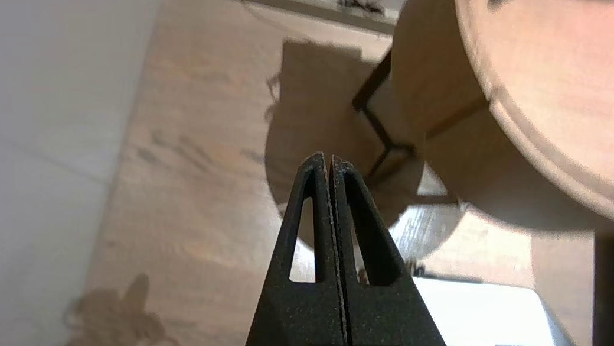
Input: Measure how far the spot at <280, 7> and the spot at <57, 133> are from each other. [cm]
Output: 69.3 cm
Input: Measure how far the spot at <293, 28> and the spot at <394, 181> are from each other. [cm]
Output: 50.7 cm
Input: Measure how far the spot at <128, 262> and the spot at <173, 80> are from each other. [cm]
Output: 47.4 cm
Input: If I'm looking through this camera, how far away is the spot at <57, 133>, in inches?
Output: 24.2 in
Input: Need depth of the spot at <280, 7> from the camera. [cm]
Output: 107.2 cm
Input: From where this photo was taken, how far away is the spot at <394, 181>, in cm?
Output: 100.4 cm
